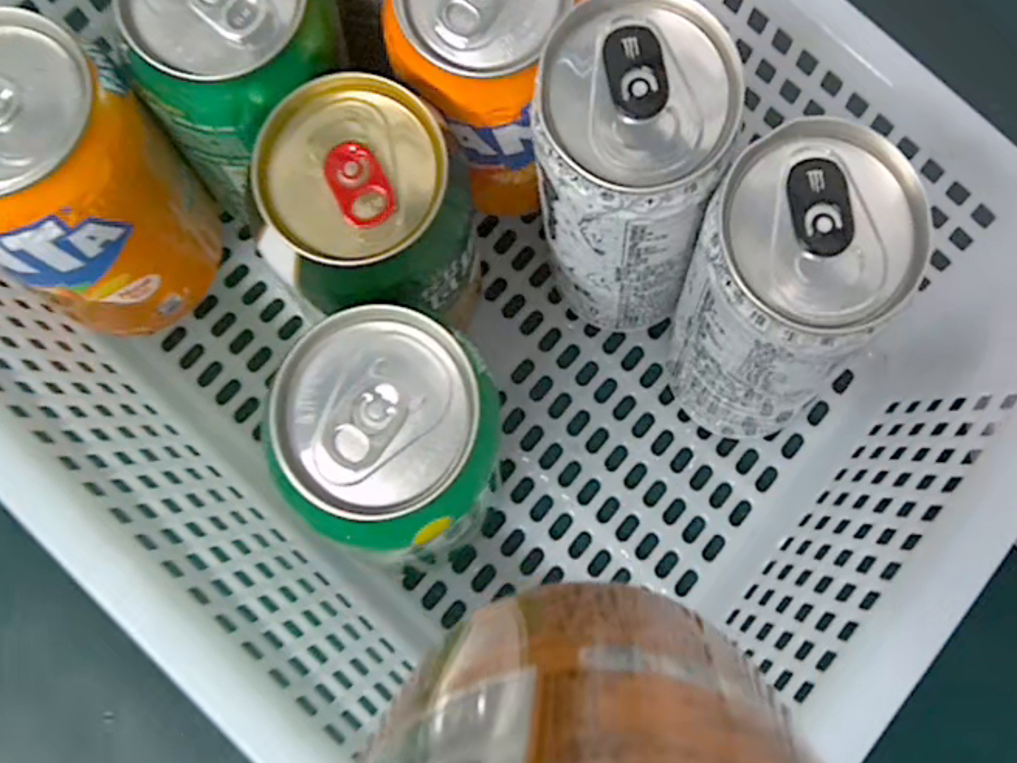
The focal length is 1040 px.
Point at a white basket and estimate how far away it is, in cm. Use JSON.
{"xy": [827, 538], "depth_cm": 36.0}
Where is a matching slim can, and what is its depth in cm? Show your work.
Position in the image: (641, 112)
Endpoints: (535, 158), (729, 158)
Size in pixels = 729 - 535 = 194 px
True size ≈ 5.0 cm
Depth = focal length × true size / size in pixels = 1040 × 5.0 / 194 = 26.8 cm
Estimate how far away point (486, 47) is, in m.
0.306
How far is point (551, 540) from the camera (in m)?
0.390
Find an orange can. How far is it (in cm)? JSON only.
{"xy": [41, 169], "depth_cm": 28.5}
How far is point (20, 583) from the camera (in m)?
0.380
